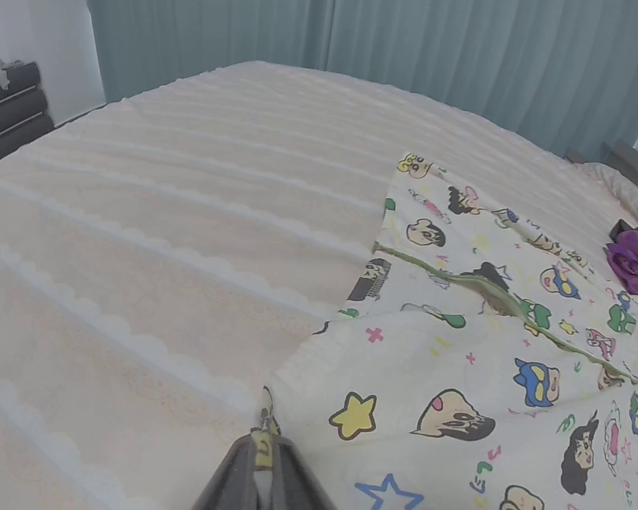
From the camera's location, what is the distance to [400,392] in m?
0.117

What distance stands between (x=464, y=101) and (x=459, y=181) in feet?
4.155

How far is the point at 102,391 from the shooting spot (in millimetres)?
111

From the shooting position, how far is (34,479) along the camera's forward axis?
2.53 inches

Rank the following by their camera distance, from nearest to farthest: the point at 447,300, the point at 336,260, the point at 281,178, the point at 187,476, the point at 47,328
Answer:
1. the point at 187,476
2. the point at 47,328
3. the point at 447,300
4. the point at 336,260
5. the point at 281,178

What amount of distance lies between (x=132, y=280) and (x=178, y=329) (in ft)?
0.191

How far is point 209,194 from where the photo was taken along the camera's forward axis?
10.51 inches

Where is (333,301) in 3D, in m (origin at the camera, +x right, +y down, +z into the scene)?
(0.010, 0.032, 0.194)

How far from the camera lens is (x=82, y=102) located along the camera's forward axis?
1425 millimetres

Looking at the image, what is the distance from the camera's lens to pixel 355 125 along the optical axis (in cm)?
52.1

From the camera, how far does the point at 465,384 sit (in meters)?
0.132

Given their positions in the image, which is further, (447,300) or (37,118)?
(37,118)

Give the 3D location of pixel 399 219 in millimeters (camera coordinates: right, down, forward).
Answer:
(76, -34, 267)

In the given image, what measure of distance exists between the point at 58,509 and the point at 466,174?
0.597 m

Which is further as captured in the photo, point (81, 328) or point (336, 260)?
point (336, 260)

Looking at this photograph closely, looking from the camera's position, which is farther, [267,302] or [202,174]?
[202,174]

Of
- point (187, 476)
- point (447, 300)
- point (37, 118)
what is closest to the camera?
point (187, 476)

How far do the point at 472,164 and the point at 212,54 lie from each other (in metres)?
1.545

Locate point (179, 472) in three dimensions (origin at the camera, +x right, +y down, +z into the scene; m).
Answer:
(-0.062, 0.101, 0.095)

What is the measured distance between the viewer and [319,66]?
4.339 feet

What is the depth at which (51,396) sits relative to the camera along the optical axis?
9.8 cm

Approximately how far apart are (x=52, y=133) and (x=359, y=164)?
1.875ft

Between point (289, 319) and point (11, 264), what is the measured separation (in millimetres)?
249
